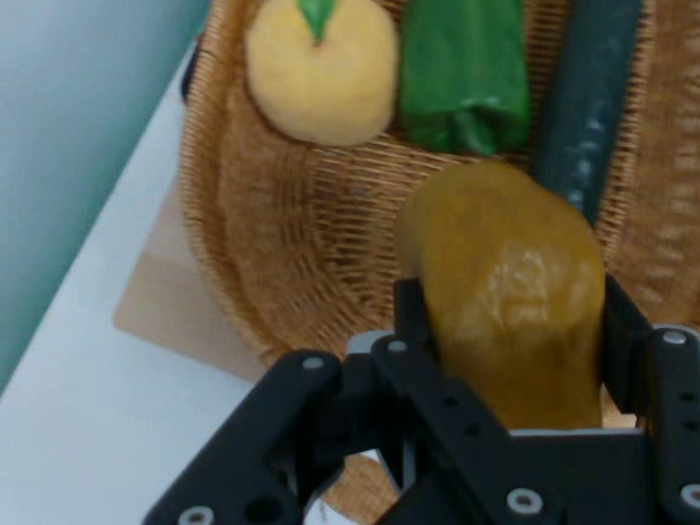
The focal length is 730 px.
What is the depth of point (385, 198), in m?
0.402
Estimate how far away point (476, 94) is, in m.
0.347
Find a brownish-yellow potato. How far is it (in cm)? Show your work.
Location: (508, 289)
Opposite edges: (424, 294), (603, 294)
Size in pixels = 603 − 424 = 179 px
Physical size ≈ 4.2 cm
Depth = focal length × physical size / size in pixels = 730 × 4.2 / 179 = 17.1 cm
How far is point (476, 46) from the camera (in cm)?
35.5
